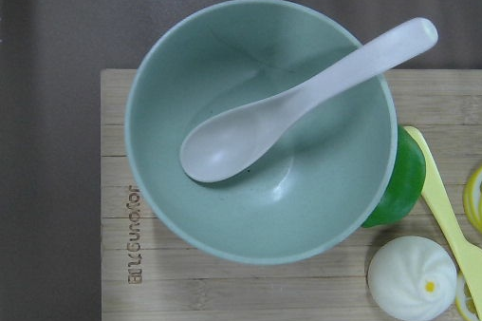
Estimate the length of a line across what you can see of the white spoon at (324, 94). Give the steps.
Actual span: about 14.9 cm
Edges: (182, 166), (437, 39)
Span in pixels = sqrt((437 - 182)^2 + (166 - 39)^2) = 285 px
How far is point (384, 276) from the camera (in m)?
0.305
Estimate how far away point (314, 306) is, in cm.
32.6
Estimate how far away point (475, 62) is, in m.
0.344
